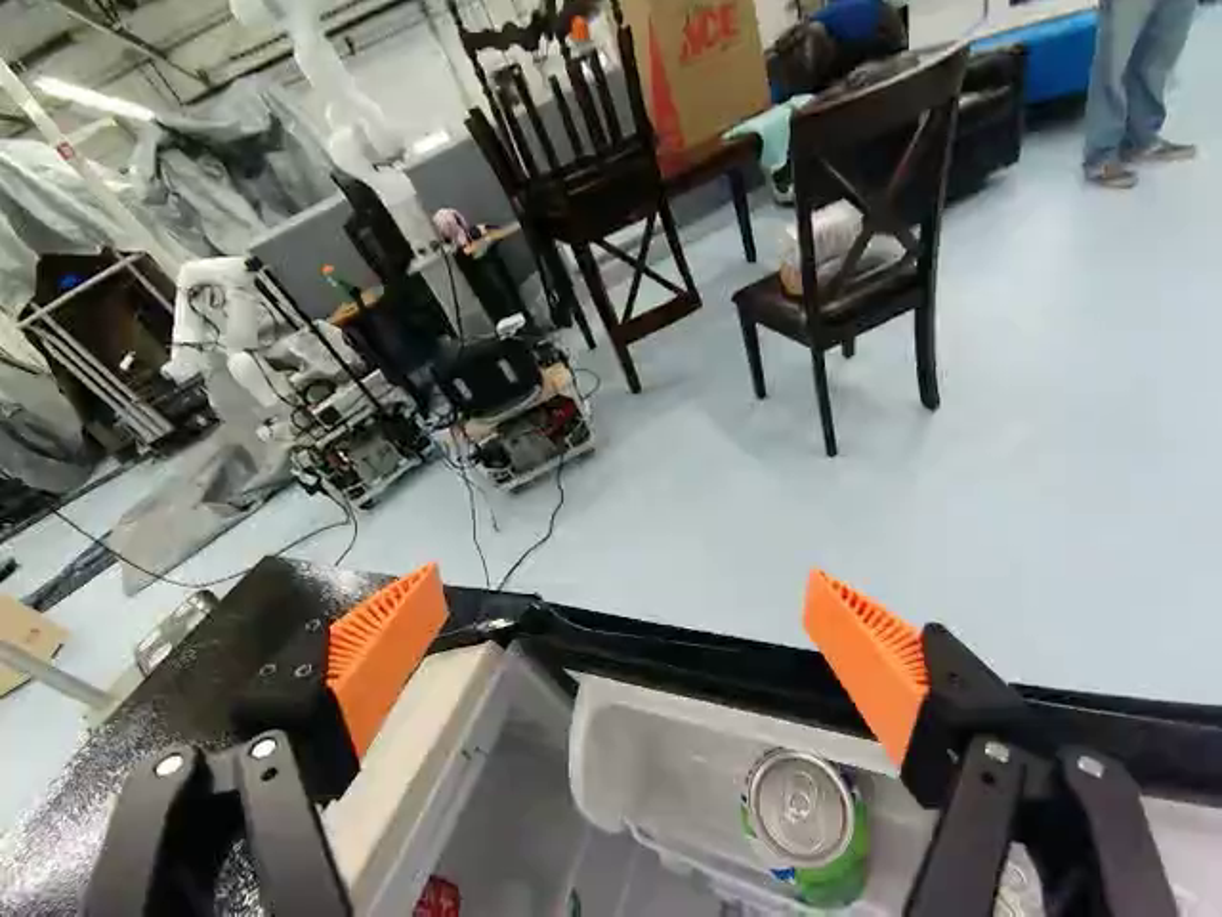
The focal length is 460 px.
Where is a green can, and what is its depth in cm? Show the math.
Pixel: (804, 810)
Endpoints: (743, 828), (867, 828)
Size in the image = 867 − 743 = 124 px
Real size ≈ 6.1 cm
Depth = focal length × real size / size in the image = 460 × 6.1 / 124 = 22.6 cm
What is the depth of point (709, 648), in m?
0.25
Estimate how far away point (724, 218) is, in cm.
356.7
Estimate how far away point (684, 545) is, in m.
1.38
